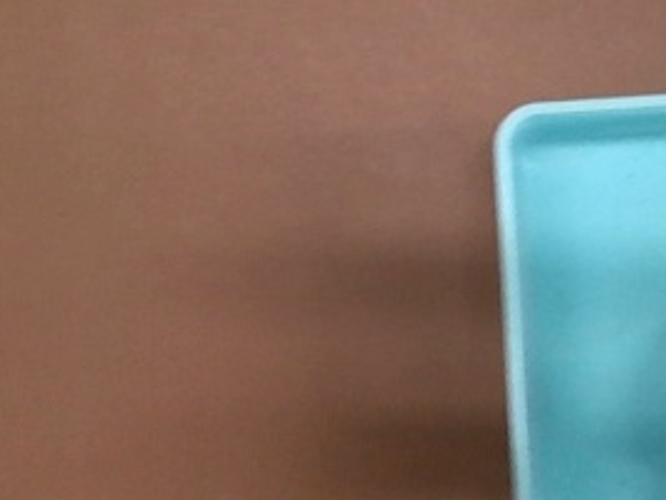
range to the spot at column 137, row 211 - 461 mm
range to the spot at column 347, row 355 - 452 mm
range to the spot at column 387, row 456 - 454 mm
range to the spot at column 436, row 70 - 433 mm
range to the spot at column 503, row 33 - 426 mm
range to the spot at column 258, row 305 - 457 mm
